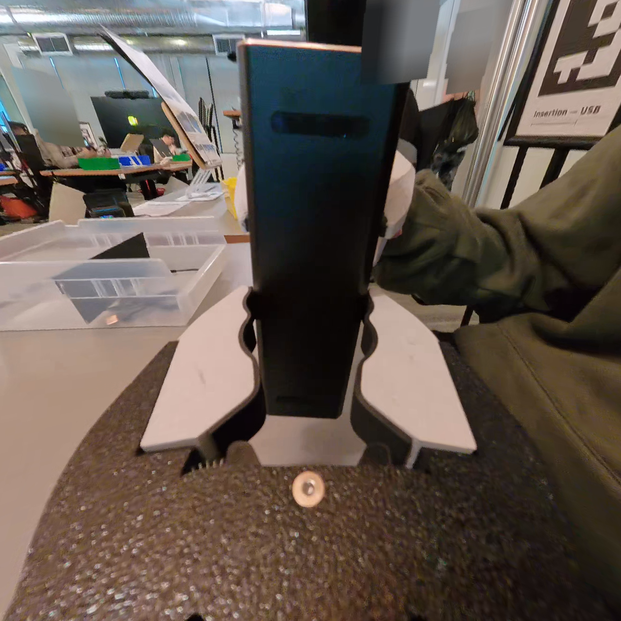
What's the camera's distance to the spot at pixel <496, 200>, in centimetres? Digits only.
302.0

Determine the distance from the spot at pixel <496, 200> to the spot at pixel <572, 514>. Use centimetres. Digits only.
374.7

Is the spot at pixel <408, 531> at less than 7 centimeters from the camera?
Yes

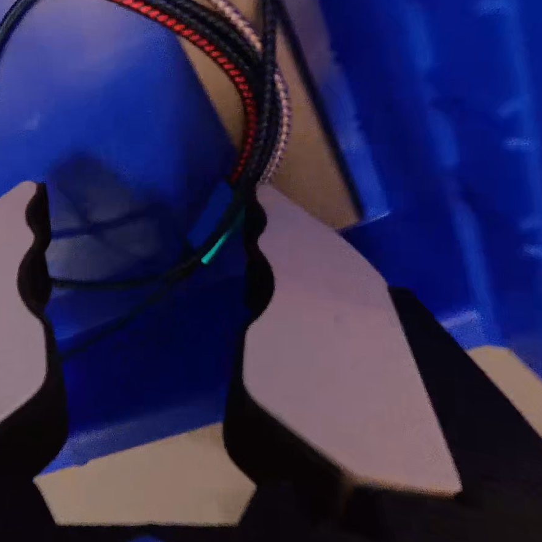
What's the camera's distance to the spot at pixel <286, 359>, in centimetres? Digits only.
8.1

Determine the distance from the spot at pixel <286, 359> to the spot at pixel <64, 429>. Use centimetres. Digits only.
3.6

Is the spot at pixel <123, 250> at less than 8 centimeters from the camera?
No

